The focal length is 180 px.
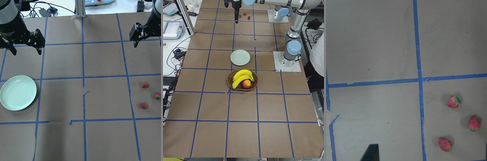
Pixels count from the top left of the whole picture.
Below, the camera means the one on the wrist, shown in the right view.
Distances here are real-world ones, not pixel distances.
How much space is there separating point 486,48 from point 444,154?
1.005 feet

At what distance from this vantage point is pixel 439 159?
1.557 ft

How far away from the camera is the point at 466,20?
1.441ft

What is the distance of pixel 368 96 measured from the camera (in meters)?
0.466

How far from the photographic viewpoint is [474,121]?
0.441 m

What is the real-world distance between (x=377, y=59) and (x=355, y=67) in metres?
0.058

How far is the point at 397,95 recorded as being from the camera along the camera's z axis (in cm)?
46.3

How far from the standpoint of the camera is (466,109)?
460mm

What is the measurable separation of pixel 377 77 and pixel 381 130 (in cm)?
14.1

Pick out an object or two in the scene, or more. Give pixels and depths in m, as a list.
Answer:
- strawberries (453, 102): 0.431 m

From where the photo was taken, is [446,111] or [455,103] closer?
[455,103]

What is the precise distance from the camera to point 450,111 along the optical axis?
46.2cm

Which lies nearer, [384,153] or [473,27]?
[473,27]

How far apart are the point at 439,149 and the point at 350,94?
281 mm

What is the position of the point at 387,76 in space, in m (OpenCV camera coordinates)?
(-0.049, -0.010, 0.459)

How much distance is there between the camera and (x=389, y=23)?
44.7 centimetres

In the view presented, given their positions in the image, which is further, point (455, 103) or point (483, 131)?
point (483, 131)

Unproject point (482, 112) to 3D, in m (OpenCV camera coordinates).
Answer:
(0.205, 0.086, 0.459)
